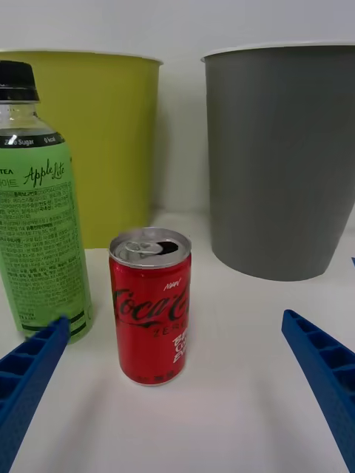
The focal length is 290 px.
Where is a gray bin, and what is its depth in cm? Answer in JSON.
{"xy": [285, 154], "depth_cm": 27.0}
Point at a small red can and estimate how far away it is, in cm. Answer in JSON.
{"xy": [151, 307], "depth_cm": 17.5}
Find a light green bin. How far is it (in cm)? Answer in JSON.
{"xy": [103, 126], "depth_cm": 32.8}
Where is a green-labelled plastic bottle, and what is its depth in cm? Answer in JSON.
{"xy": [43, 203], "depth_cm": 18.7}
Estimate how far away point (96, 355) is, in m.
0.23
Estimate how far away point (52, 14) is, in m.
0.43
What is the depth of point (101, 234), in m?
0.40
